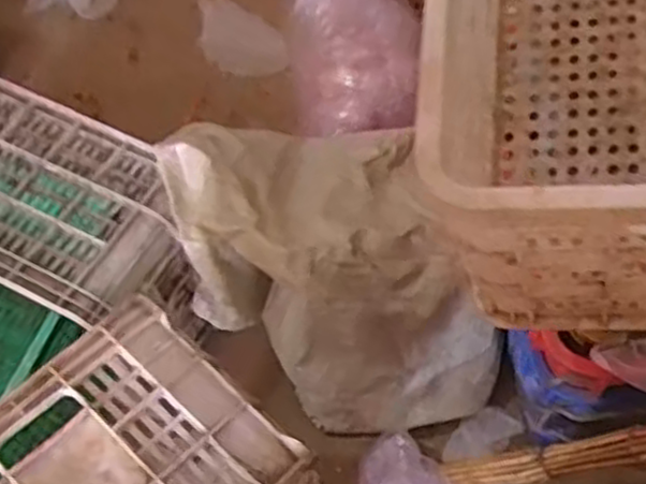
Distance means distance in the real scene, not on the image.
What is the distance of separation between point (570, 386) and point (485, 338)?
0.17 metres

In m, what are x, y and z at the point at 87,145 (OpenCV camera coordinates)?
(-0.312, -0.124, 1.139)

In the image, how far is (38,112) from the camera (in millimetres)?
1149

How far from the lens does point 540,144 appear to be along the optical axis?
0.81m

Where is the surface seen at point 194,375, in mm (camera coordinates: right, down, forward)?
(-125, 132, 800)

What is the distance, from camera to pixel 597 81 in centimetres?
81.0

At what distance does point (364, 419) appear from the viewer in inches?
47.29

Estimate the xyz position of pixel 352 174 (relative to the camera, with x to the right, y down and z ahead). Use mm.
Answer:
(45, -96, 1206)

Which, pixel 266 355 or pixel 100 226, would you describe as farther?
pixel 266 355

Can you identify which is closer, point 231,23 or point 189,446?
point 189,446

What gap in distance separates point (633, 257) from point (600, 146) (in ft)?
0.75

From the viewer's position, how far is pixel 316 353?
1.14 meters

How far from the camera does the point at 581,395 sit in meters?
0.99

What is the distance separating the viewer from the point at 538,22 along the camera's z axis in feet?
2.81

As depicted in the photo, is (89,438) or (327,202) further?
(327,202)

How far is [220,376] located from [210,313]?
1.333 feet

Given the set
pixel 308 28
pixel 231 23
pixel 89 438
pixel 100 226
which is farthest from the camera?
pixel 231 23

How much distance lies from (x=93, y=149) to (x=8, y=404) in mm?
449

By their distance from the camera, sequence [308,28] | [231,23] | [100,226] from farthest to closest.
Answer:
1. [231,23]
2. [308,28]
3. [100,226]

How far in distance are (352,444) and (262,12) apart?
0.96 metres

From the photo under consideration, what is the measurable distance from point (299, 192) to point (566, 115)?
16.60 inches

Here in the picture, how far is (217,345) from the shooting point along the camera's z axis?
1322 millimetres

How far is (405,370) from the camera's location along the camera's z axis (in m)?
1.16
